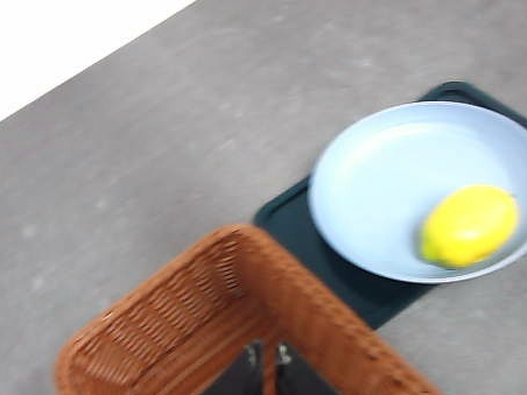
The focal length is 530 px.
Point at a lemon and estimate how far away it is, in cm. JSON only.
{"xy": [470, 226], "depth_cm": 40.7}
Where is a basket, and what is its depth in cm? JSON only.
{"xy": [155, 323], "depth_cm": 43.7}
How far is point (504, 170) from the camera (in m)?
0.479
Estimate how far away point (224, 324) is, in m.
0.454
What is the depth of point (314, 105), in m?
0.583
